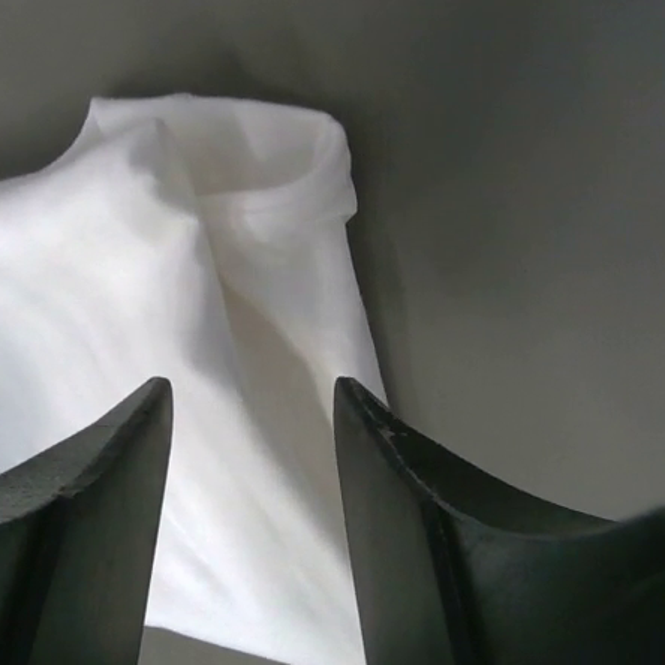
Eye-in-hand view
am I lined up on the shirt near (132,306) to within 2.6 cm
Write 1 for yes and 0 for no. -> 0
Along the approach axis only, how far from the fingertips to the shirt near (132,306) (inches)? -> 1.3 in
